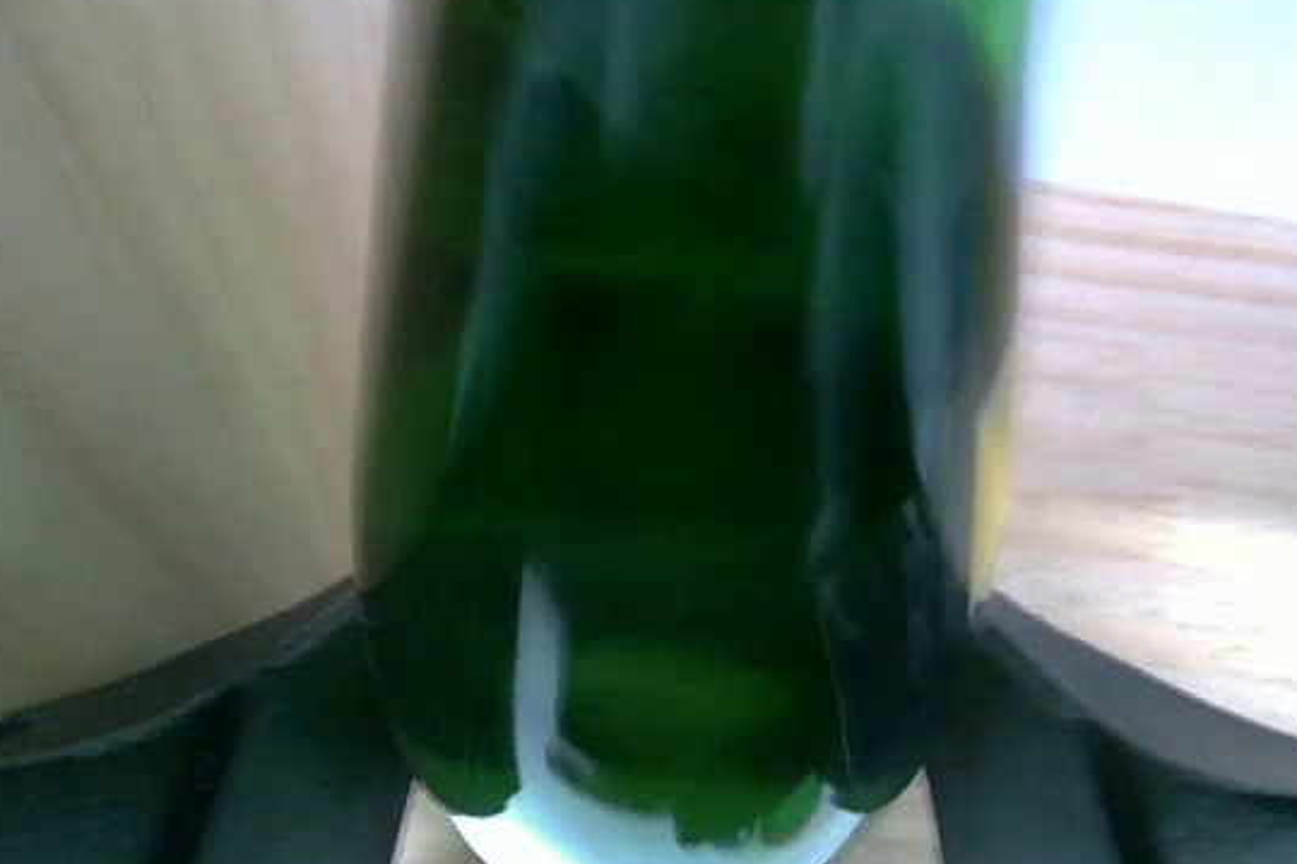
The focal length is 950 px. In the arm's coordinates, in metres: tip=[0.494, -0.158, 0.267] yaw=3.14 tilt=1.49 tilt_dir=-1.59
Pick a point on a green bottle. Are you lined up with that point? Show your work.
Green bottle: at (679, 494)
Spot straight below the gripper: (673, 565)
Error right in the image ~ -0.004 m
Error up in the image ~ -0.020 m (measured in the arm's xy plane; from this camera angle, the point appears above the landing spot)
Image right, in the arm's axes = (cos(yaw), sin(yaw)) = (cos(3.14), sin(3.14)) = (-1.000, 0.002)
Image up, in the arm's axes = (-sin(yaw), cos(yaw)) = (-0.002, -1.000)
Move = error right * image right + error up * image up = -0.004 * (-1.000, 0.002) + (-0.020) * (-0.002, -1.000) = (0.004, 0.020) m
Target = tip + move = (0.494, -0.158) + (0.004, 0.020) = (0.498, -0.138) m
Distance to move = sqrt(0.004**2 + 0.020**2) = 0.02040 m
Lined up (within 0.02 m)? 0.02040 >= 0.02, so no
